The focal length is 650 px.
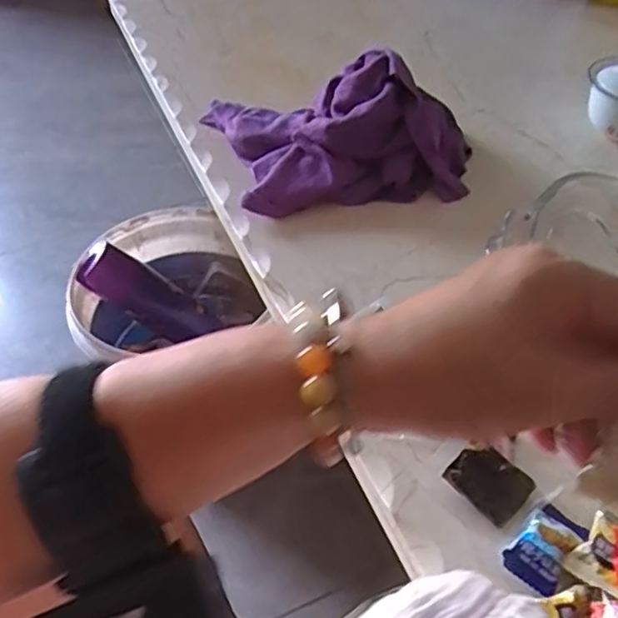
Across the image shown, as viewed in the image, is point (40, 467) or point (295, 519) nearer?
point (40, 467)

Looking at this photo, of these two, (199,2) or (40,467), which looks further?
(199,2)

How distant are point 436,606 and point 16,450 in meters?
0.175

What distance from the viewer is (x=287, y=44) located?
72.5cm

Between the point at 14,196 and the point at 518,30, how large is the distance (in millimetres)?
975

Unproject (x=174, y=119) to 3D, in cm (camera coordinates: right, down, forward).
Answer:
(-13.0, -18.3, 62.7)

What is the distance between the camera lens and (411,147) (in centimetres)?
52.8

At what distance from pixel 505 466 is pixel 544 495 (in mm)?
25

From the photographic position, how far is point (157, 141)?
1.341 m

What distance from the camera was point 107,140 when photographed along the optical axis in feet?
4.430

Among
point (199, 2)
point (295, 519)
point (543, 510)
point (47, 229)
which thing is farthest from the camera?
point (47, 229)

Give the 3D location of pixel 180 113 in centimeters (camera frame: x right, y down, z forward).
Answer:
(-12.6, -19.1, 63.5)

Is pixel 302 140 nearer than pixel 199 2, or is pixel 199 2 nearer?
pixel 302 140

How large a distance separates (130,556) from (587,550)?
234 millimetres

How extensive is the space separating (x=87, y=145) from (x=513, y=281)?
4.251 ft

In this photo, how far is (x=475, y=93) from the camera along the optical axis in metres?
0.655

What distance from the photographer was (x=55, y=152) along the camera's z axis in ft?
4.366

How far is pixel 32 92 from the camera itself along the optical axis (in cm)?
150.8

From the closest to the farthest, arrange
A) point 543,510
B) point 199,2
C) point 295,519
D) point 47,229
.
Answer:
point 543,510 < point 199,2 < point 295,519 < point 47,229

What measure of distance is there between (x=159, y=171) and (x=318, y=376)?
115.9 centimetres

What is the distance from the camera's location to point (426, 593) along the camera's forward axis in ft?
0.888

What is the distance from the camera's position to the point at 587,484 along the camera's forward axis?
239mm

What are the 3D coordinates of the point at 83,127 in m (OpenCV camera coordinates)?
(-0.480, -0.388, 1.385)
